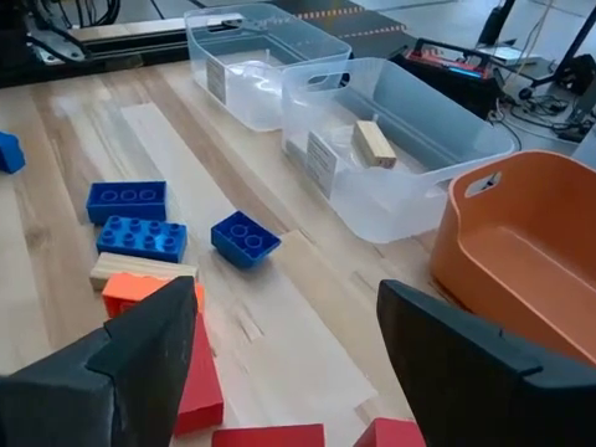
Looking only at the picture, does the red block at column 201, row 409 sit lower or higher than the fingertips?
lower

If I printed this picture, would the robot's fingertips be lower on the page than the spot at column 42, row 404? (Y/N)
N

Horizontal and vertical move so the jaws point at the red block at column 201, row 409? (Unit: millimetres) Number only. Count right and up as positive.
(-39, -114)

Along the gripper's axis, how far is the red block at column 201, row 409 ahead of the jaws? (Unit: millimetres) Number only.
74

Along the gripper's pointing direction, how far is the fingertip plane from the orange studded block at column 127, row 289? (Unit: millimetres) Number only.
139

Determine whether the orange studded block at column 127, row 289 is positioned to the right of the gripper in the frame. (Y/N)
N

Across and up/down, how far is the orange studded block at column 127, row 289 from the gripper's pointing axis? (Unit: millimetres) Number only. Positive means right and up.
(-94, -77)

